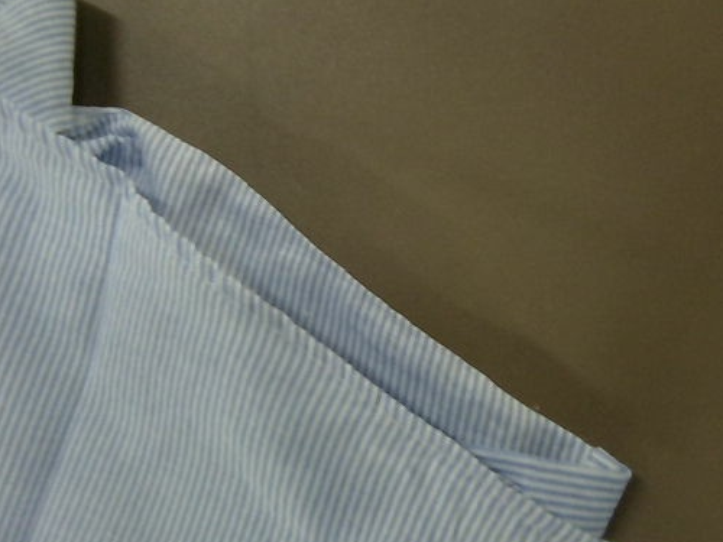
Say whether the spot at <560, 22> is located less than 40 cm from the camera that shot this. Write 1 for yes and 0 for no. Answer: 1
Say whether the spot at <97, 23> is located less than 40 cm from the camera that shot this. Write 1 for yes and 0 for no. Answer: 1
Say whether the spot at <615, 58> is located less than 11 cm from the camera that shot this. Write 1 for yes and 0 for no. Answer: 0
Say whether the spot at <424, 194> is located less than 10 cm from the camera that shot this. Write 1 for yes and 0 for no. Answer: 0
